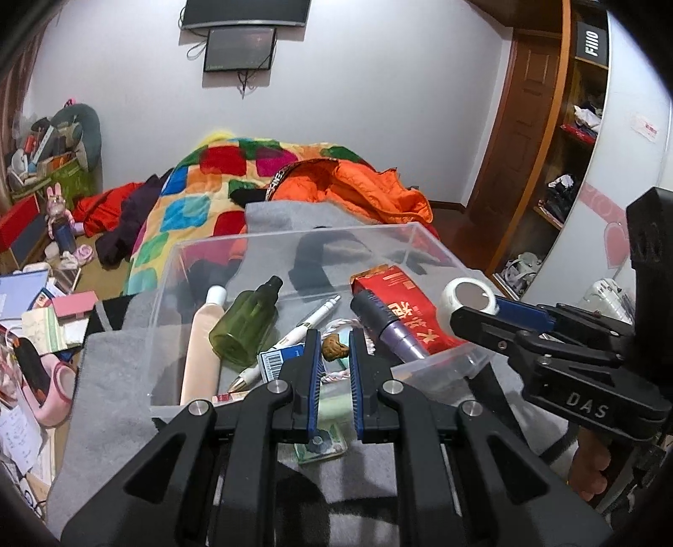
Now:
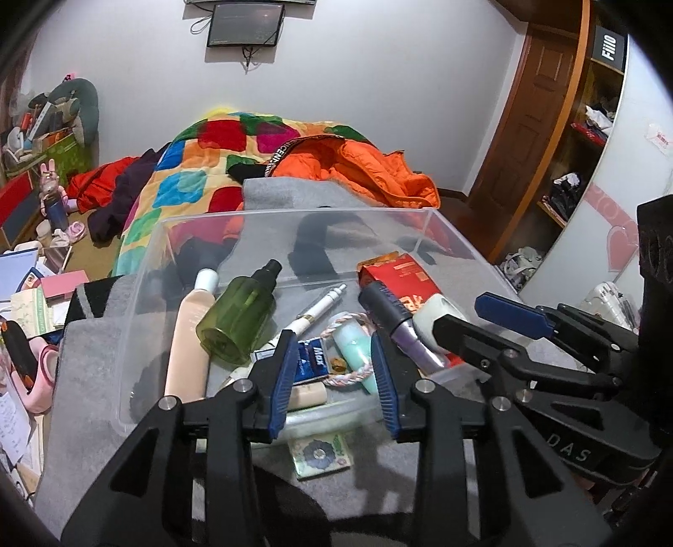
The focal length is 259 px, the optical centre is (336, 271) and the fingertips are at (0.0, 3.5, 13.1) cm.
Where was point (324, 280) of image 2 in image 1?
[321, 292]
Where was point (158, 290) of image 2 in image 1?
[174, 304]
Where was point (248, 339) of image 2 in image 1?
[254, 344]
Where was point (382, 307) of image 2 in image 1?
[371, 312]
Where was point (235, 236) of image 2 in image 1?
[239, 257]
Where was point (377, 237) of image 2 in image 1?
[370, 252]
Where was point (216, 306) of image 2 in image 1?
[226, 317]
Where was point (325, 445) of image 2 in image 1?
[322, 433]
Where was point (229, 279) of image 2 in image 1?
[236, 293]
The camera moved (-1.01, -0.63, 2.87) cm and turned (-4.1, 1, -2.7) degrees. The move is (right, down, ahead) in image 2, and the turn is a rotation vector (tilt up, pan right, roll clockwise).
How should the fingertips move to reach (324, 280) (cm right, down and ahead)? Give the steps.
Match in image 1: (321, 292)
Lens distortion: small
Corrected for the turn = (321, 292) rotated by (4.1, -1, 2.7) degrees = (316, 273)
Shift in x = 316 - 324 = -8 px, too small to triangulate
Depth by eye ≈ 25.6 cm
Right of the camera = (x - centre x) × depth / focal length = (324 - 336) × 25.6 / 259 = -1.2 cm
Down from the camera = (y - centre y) × depth / focal length = (280 - 271) × 25.6 / 259 = 0.9 cm
From the fingertips = (right, down, depth) - fingertips = (-1.2, 0.9, 25.6) - (0.0, 3.5, 13.1) = (-1.2, -2.6, 12.5) cm
Between the fingers? no
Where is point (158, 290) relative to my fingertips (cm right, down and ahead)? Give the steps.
Match in image 1: (174, 304)
Lens distortion: noticeable, but triangulation still works here
Corrected for the turn = (174, 304) rotated by (4.1, -1, 2.7) degrees = (168, 278)
Shift in y = 278 - 290 = -12 px
Pixels from centre = 278 - 271 = 7 px
Depth = (focal length × move down - pixels from centre × move ahead) / shift = (259 × (-0.63) - 7 × 2.87) / (-12) = (-163.17 - 20.09) / (-12) = -183.26 / (-12) = 15.3 cm
Right of the camera ≈ -12.8 cm
Down from the camera ≈ 1.4 cm
From the fingertips = (right, down, depth) - fingertips = (-12.8, 1.4, 15.3) - (0.0, 3.5, 13.1) = (-12.8, -2.1, 2.2) cm
Between the fingers? no
